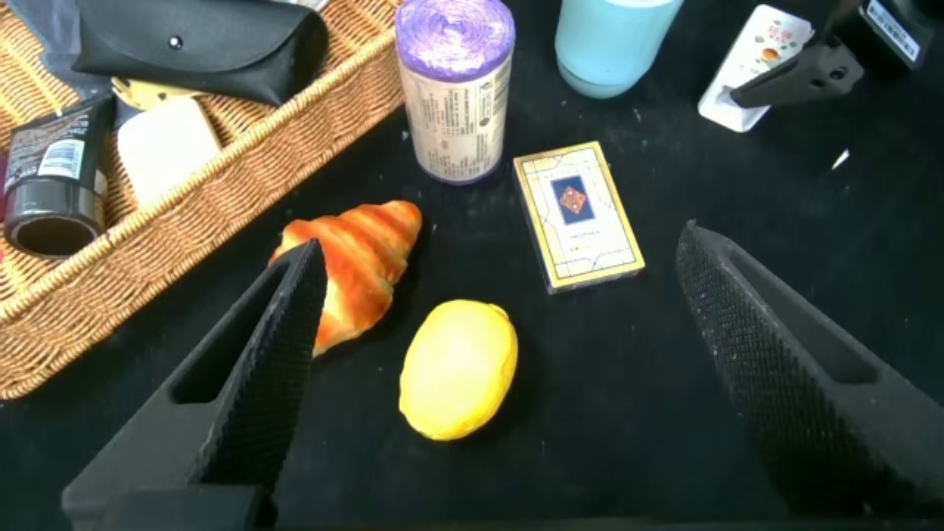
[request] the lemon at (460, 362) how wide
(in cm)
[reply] approx. 5.7 cm
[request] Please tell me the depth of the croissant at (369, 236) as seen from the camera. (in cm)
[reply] approx. 29.3 cm
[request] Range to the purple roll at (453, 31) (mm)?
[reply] approx. 244 mm
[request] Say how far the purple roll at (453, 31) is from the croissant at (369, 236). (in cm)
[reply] approx. 12.6 cm
